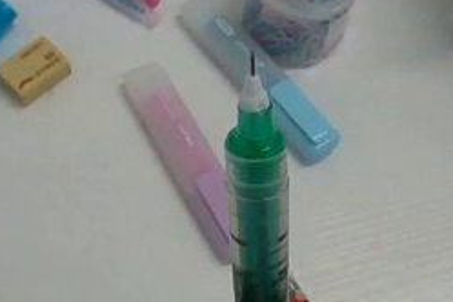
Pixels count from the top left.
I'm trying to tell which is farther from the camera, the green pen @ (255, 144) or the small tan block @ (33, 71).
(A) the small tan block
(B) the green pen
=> A
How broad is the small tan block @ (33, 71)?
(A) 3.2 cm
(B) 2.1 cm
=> A
